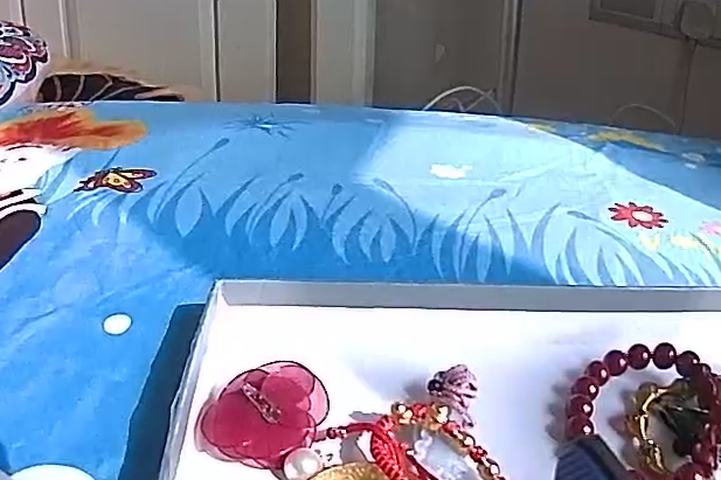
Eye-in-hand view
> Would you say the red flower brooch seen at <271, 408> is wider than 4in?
no
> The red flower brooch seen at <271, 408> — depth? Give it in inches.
10.1in
